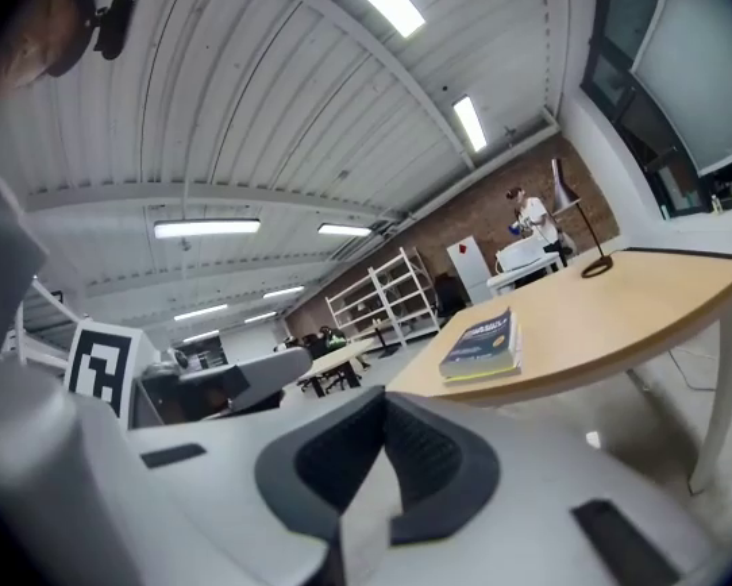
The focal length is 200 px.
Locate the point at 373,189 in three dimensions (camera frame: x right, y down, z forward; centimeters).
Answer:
(10.9, -176.8, 324.4)

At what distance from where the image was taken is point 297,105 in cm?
137.6

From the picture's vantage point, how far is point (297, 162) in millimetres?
2060

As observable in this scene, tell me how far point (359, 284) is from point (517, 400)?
4.76 meters

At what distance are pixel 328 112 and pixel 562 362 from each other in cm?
238.6

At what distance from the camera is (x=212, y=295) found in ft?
14.38

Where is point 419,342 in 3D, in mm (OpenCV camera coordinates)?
(1163, 1093, 4311)

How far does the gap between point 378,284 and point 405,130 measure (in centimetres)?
314.5

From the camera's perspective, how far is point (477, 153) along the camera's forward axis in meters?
2.94

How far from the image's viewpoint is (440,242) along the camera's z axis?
4195 millimetres

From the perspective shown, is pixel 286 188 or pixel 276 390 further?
pixel 286 188

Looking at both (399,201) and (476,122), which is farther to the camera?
(399,201)

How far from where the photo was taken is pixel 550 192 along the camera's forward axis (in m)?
2.57

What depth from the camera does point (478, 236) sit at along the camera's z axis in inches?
143.30

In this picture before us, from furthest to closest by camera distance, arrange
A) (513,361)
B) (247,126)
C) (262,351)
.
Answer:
(262,351) → (247,126) → (513,361)

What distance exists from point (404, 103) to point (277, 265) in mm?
3738

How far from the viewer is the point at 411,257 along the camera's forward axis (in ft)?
15.34

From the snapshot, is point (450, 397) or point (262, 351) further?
point (262, 351)

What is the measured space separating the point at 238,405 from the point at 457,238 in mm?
4483

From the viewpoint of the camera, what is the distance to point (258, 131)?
1.47 metres

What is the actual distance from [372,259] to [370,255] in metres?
0.12

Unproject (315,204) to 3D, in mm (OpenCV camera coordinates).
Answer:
(-745, -1274, 2776)

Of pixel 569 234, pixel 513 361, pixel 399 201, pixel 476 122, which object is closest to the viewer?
pixel 513 361
